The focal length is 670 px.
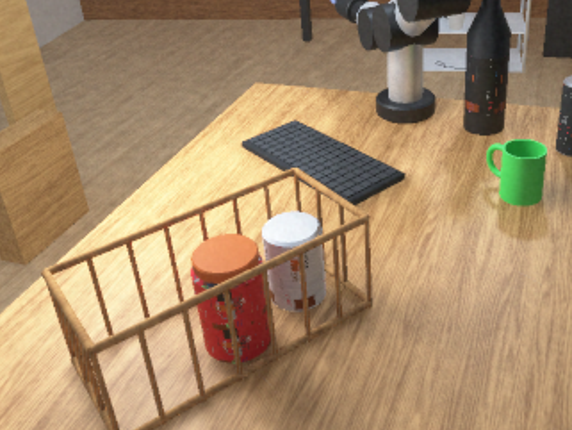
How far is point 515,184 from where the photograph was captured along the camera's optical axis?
99.6cm

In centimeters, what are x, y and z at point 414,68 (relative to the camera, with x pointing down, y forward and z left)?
(-27.8, 124.0, -24.4)

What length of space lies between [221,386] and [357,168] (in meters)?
0.49

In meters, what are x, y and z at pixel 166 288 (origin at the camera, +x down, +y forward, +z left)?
(0.098, 0.932, 0.162)

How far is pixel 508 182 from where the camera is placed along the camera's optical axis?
1004mm

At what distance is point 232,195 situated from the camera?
33.48 inches

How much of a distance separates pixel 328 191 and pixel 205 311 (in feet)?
0.69

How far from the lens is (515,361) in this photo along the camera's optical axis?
2.493 feet

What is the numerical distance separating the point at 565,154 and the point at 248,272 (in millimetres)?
676

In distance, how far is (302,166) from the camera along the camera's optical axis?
114.2 centimetres

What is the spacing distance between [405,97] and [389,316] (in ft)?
1.86

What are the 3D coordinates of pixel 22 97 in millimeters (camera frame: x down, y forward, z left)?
(-383, 2181, 852)

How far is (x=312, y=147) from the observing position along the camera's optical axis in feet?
3.94

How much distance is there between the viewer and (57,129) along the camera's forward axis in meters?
2.13

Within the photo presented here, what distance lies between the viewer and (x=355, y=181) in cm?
108.7

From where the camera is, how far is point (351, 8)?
58.03 inches
